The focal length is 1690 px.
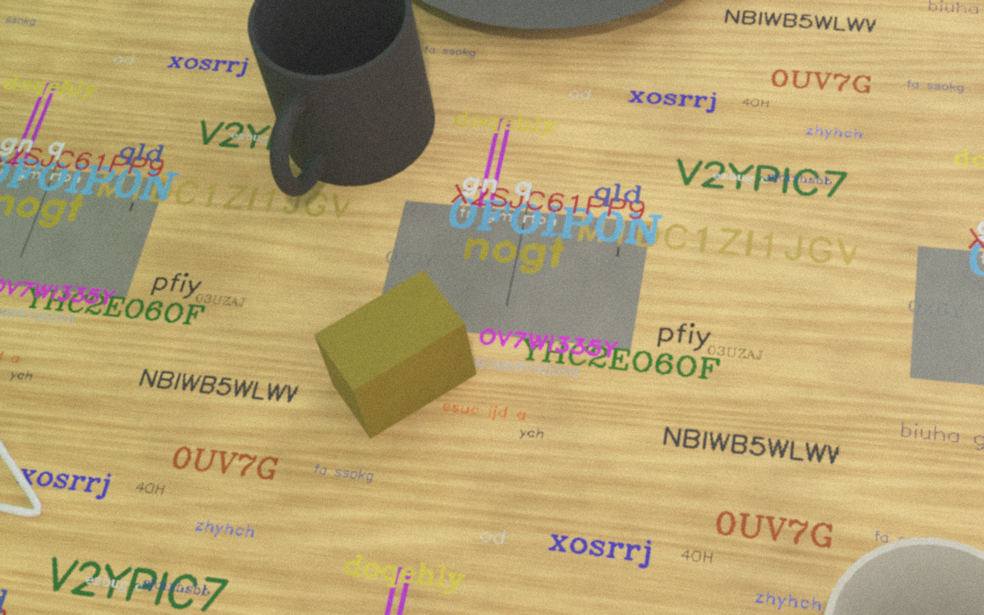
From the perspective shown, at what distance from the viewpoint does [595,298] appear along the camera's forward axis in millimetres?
861

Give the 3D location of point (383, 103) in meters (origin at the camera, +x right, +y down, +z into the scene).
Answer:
(-0.055, -0.105, 0.868)

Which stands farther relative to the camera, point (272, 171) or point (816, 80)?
point (816, 80)

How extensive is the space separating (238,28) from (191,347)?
0.712 feet

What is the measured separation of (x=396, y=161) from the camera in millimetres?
908

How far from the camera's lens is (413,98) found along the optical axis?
888 mm

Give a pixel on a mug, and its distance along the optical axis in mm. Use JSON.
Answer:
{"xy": [345, 108], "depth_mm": 860}

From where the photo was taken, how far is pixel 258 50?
85.5 centimetres

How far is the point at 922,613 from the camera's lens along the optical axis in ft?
2.367

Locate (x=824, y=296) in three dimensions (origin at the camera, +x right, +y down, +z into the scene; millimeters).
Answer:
(167, -6, 847)

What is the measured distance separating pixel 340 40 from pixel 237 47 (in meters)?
0.076

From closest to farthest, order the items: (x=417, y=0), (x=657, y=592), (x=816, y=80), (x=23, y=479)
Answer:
(x=657, y=592) → (x=23, y=479) → (x=816, y=80) → (x=417, y=0)

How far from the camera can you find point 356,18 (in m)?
0.923

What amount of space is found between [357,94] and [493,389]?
164 mm

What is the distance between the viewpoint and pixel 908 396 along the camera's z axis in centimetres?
81.3

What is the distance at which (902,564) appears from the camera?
0.693 meters

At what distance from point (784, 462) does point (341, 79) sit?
0.286 m

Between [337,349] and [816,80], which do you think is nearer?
[337,349]
